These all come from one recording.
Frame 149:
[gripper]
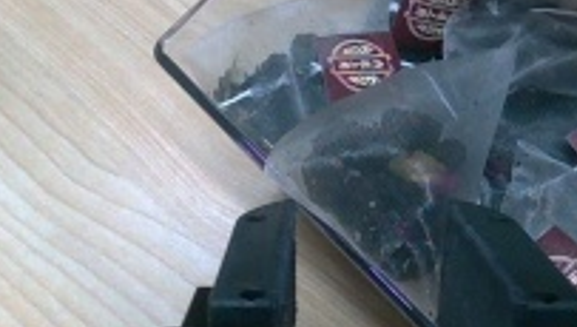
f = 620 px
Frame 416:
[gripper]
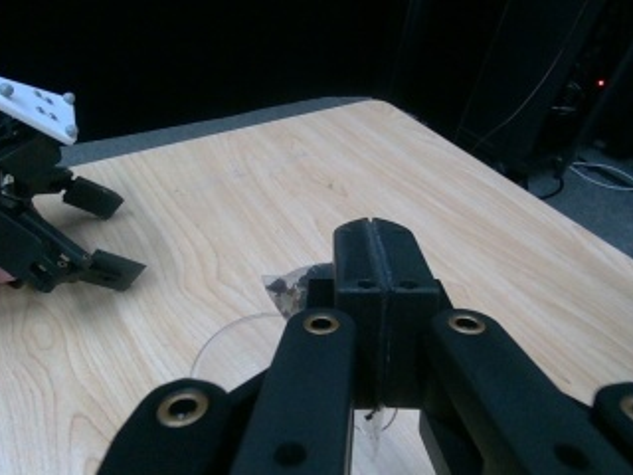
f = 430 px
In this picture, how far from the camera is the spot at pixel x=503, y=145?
57.3 in

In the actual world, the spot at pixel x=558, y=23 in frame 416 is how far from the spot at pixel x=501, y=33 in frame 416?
6.3 in

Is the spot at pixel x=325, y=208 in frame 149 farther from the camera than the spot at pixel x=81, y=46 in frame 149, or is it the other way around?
The spot at pixel x=81, y=46 in frame 149

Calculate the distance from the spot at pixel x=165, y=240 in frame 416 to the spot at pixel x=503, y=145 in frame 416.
54.2 in

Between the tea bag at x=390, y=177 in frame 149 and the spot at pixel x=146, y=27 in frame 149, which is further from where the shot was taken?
The spot at pixel x=146, y=27 in frame 149

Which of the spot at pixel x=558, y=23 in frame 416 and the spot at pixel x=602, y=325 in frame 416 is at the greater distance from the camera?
The spot at pixel x=558, y=23 in frame 416

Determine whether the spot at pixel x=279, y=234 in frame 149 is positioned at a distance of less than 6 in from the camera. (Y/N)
Y

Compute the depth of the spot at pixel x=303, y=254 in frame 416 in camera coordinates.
14.5 in

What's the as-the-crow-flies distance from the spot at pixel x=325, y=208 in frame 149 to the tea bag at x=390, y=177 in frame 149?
0.6 in

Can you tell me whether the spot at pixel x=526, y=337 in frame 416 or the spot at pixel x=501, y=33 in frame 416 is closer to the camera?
The spot at pixel x=526, y=337 in frame 416

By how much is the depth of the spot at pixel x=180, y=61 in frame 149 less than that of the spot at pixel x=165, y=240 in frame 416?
8.3 in

